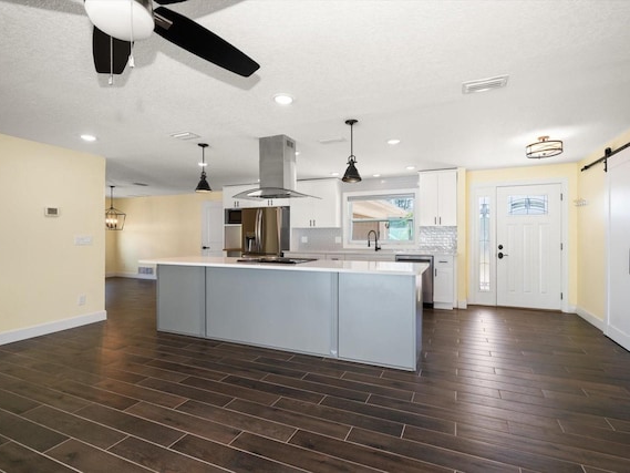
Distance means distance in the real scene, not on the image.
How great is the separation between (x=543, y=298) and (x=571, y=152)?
2.26m

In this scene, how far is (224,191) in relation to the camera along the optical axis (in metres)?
6.99

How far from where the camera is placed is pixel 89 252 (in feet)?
14.8

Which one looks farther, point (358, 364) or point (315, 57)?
point (358, 364)

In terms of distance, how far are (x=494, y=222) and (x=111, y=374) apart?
5545 mm

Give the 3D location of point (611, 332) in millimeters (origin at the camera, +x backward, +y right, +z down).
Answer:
(-3614, 3352, 1088)

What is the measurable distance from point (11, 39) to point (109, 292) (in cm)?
607

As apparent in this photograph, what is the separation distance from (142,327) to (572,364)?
478 centimetres

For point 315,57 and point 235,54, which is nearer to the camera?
point 235,54

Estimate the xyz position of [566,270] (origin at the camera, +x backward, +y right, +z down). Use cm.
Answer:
(-495, 388, 53)

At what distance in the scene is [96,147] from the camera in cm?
418

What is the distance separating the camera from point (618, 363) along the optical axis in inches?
116

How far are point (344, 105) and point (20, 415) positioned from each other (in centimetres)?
326

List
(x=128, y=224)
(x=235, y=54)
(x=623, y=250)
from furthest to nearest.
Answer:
(x=128, y=224), (x=623, y=250), (x=235, y=54)

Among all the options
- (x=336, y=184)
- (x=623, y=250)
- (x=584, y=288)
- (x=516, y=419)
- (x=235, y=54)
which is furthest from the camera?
(x=336, y=184)

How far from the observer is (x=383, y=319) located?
291 centimetres

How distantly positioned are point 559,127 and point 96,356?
521 cm

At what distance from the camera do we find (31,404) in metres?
2.30

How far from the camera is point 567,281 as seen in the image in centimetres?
495

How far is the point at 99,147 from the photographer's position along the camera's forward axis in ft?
13.7

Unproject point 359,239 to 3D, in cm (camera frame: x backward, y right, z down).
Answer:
(-642, 88, 7)

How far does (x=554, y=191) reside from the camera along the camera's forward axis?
502 centimetres

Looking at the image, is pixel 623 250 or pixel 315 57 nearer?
pixel 315 57
